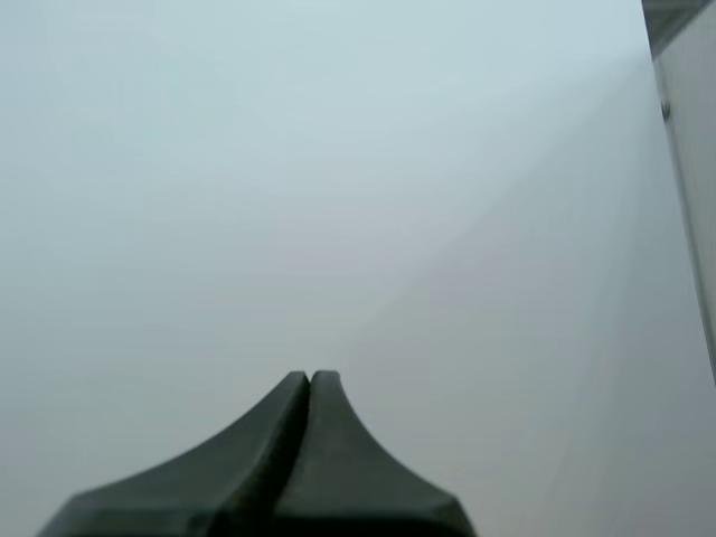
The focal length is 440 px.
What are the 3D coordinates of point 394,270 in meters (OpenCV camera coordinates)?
(0.037, -0.003, 0.481)

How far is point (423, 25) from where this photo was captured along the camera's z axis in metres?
0.537

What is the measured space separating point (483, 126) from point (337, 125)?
17.4 centimetres

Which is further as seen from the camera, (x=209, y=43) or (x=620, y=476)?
(x=209, y=43)

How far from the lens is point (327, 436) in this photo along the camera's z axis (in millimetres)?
77

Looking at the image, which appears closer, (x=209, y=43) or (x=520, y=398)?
(x=520, y=398)

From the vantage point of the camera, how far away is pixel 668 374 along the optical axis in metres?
0.476

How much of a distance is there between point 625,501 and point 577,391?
0.124m

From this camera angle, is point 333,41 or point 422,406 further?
point 333,41

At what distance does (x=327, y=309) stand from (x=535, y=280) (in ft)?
0.769

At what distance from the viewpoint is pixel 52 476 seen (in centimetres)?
44.4

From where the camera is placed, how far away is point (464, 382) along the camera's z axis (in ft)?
1.532

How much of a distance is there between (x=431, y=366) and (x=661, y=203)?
337 millimetres

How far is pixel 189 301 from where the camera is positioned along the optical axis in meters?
0.469

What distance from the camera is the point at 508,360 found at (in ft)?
1.547

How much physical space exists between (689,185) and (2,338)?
2.601 ft

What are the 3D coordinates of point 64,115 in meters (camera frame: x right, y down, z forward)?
(-0.343, -0.182, 0.496)

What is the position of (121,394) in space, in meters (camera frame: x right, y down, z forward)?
(-0.253, 0.129, 0.455)

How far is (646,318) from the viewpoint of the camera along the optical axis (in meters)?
0.484

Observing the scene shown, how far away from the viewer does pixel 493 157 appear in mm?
508

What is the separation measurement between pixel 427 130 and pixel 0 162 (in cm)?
48.8
